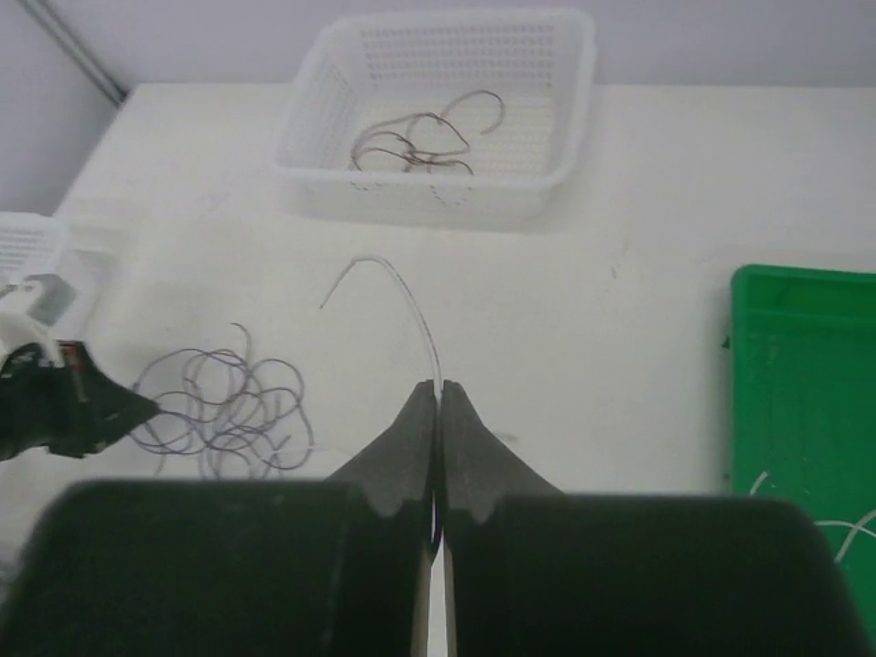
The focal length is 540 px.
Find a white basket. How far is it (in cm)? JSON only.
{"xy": [378, 67], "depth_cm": 72.4}
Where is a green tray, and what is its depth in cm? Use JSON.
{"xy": [804, 322], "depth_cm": 51.0}
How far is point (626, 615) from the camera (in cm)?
2.9
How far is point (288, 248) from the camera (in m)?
0.674
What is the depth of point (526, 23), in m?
0.632
